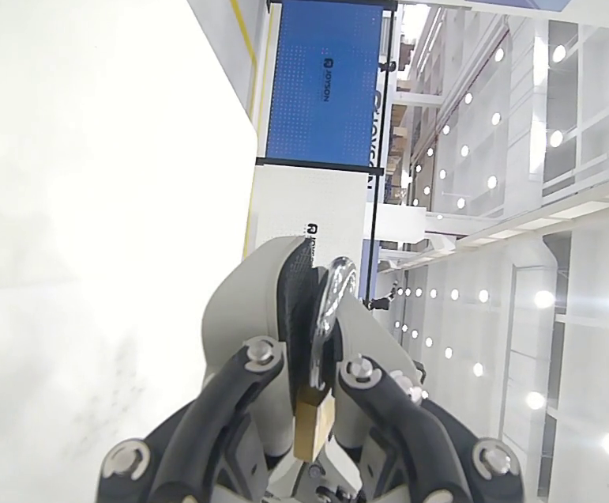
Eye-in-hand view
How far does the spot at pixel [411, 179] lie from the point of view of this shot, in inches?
275.7 in
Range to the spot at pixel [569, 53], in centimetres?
458.2 cm
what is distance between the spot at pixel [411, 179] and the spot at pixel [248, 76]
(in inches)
183.3 in
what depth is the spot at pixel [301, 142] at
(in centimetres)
335.3 cm
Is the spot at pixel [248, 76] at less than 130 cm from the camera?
no
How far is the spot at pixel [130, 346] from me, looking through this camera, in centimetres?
33.8 cm
